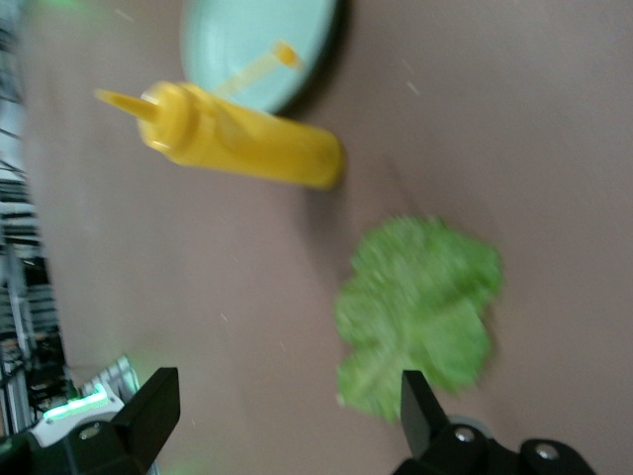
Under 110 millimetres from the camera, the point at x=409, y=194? Nope.
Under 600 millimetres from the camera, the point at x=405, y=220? Yep.
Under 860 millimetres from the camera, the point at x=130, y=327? Yep.
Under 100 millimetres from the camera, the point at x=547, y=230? Nope.
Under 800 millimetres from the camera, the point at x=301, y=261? Yep.
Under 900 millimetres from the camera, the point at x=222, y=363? Yep.
